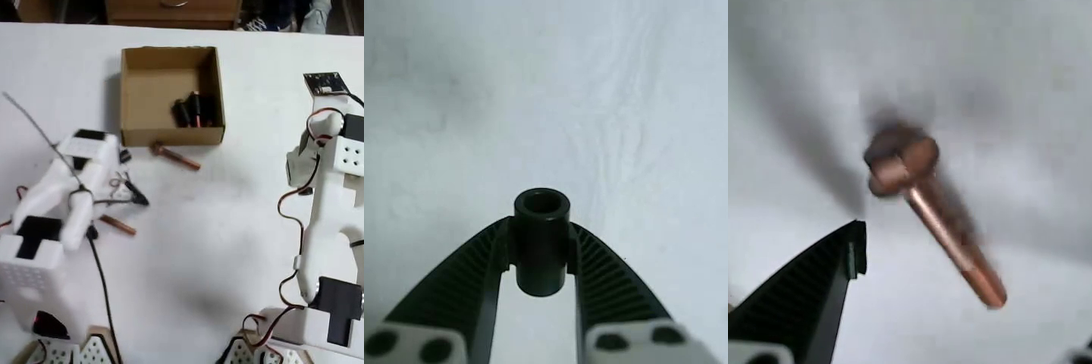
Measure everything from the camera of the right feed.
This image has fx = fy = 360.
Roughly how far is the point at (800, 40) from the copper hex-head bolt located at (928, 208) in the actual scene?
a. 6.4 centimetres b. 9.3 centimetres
a
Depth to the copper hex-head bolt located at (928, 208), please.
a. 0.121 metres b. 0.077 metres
a
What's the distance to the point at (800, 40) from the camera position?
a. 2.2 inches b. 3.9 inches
b
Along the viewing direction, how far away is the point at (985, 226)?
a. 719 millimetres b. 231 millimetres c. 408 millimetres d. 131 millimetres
d
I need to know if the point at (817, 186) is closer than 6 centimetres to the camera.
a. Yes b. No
b
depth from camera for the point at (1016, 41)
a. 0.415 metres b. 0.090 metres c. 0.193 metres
b
